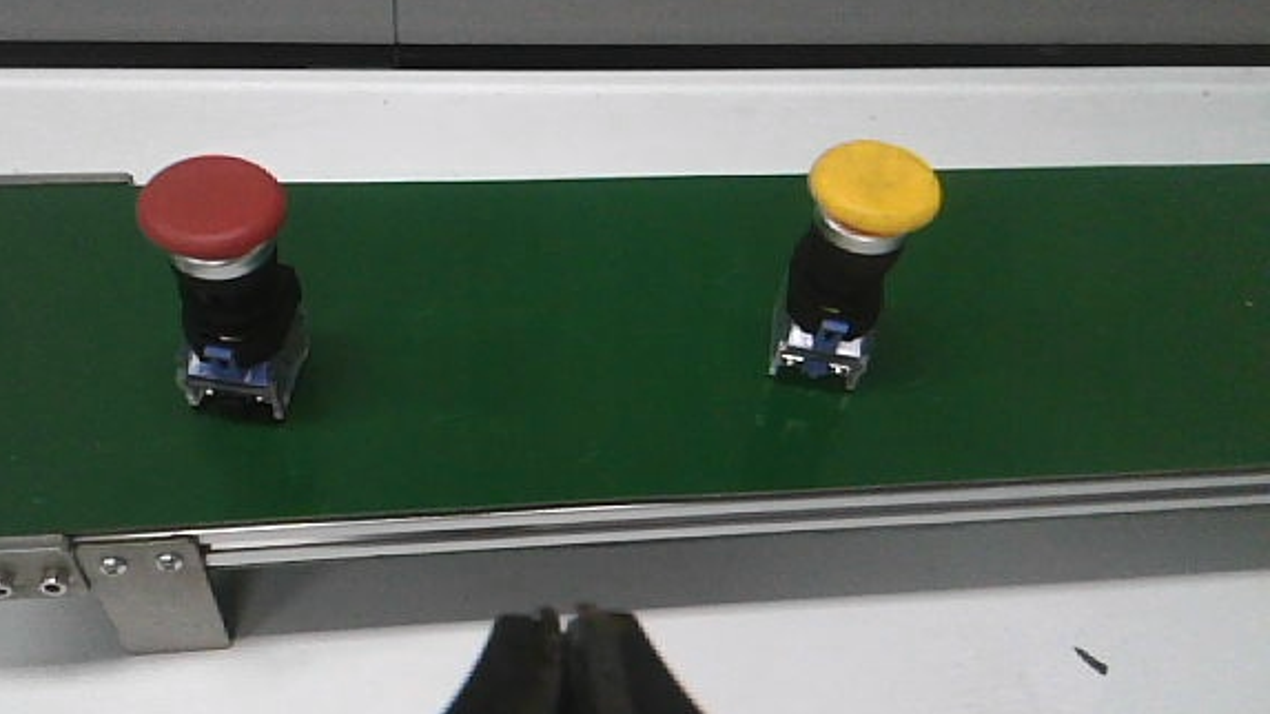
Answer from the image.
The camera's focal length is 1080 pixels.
**What width must the gripper clear to close on the yellow button @ [874, 187]? Answer in cm. Format: JSON**
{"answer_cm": 3.7}

**1.6 cm: is the red button @ [209, 207] wider than that? Format: JSON**
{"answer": true}

**distance camera the yellow button @ [874, 187]
Answer in cm. Format: JSON**
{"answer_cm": 31.3}

